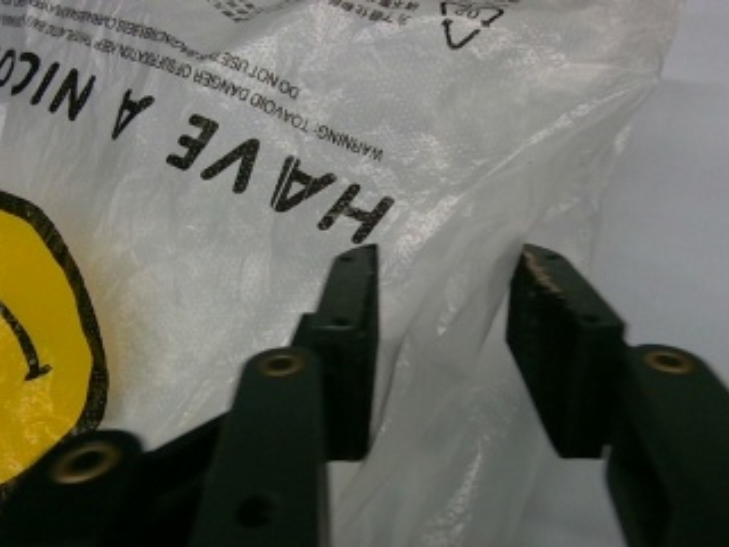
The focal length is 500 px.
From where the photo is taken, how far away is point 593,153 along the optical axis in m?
0.150

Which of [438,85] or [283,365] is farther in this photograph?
[438,85]

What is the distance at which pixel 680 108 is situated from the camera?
161mm

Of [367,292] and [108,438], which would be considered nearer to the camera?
[108,438]

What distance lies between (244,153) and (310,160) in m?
0.023

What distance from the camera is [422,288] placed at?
4.80 inches

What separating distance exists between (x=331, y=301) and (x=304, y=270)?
2.18 inches

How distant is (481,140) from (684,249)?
0.220ft

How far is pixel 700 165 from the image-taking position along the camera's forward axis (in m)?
0.146

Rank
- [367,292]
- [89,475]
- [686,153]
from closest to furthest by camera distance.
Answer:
[89,475]
[367,292]
[686,153]

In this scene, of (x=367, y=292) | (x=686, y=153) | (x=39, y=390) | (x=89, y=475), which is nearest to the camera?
(x=89, y=475)

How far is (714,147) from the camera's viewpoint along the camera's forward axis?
0.491 ft

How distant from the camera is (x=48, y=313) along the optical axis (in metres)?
0.140

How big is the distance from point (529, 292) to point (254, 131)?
110 mm

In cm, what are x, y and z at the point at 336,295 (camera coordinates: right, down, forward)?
(-0.5, 0.4, 8.8)

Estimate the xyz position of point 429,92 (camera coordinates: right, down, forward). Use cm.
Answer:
(2.2, -6.0, 16.2)

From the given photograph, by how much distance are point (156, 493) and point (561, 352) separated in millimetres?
62

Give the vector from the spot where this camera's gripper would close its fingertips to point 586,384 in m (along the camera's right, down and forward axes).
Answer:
(0.017, 0.010, -0.039)

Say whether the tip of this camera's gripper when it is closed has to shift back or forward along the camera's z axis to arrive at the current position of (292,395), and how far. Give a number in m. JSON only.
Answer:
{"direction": "back", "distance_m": 0.045}

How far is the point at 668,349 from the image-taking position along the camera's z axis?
7.1 cm

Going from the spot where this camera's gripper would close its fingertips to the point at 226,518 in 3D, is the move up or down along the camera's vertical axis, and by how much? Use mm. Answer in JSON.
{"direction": "down", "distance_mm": 18}

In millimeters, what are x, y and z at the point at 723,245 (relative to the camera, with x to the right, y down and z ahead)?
(100, -8, 130)

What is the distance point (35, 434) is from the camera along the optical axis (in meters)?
0.118

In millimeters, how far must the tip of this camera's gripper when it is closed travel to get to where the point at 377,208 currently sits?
44

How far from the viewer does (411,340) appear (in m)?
0.114

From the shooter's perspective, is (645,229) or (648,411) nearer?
(648,411)

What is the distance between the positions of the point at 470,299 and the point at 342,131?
0.075 m
